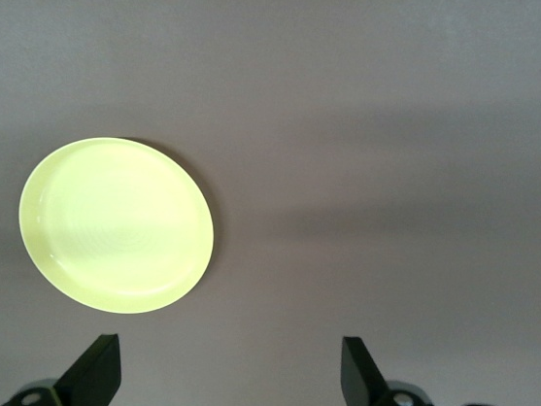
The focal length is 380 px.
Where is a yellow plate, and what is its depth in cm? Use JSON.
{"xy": [116, 219], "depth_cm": 37.5}
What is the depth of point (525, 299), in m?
0.416
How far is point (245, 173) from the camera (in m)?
0.364
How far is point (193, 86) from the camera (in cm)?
33.6
